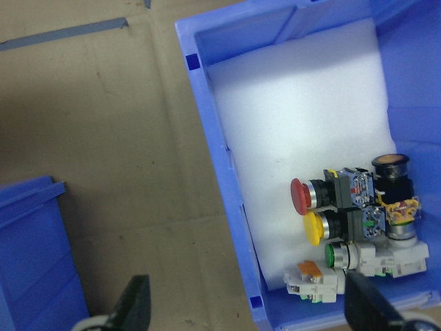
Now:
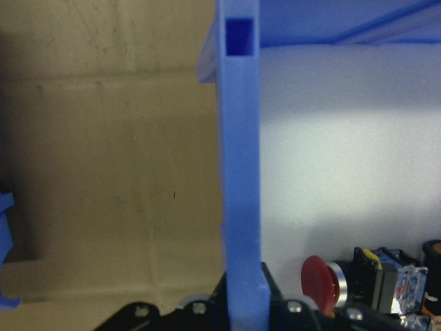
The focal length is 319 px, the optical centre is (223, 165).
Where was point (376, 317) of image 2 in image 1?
on the gripper
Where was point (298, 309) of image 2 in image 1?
on the gripper
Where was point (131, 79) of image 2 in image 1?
[194, 222]
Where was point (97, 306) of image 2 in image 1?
out of view
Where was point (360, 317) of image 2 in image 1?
on the gripper
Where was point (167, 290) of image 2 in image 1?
out of view
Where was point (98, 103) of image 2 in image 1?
[169, 243]
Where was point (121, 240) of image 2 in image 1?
out of view
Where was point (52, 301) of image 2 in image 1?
out of view
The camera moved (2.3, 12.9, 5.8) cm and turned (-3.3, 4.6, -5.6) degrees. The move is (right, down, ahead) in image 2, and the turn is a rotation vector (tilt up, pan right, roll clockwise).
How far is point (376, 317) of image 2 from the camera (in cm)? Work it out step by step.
Same point in image 1: it moves with the camera, so can't triangulate
Estimated depth ≈ 10.4 cm
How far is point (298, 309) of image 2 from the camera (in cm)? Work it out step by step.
Same point in image 1: it moves with the camera, so can't triangulate
Estimated depth ≈ 11.3 cm
